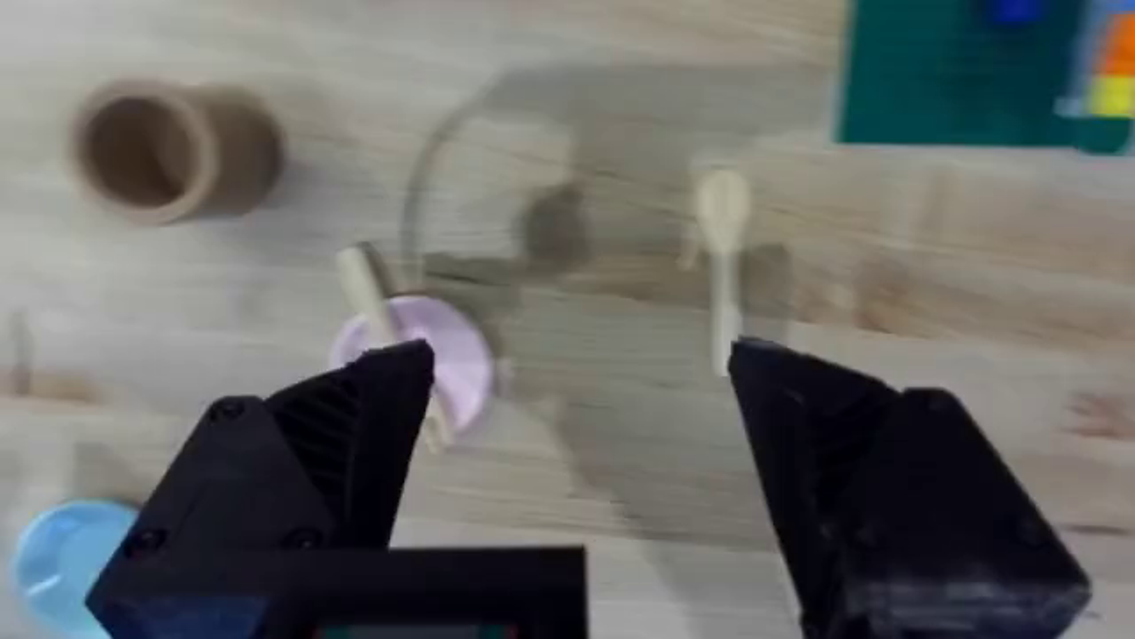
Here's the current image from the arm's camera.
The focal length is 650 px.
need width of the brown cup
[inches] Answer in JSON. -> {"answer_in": 2.0}
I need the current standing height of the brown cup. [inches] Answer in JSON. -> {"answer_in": 2.3}
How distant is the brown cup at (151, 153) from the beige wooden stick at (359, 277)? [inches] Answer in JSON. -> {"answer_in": 4.1}
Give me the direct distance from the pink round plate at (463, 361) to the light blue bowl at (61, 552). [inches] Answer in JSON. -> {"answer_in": 9.4}
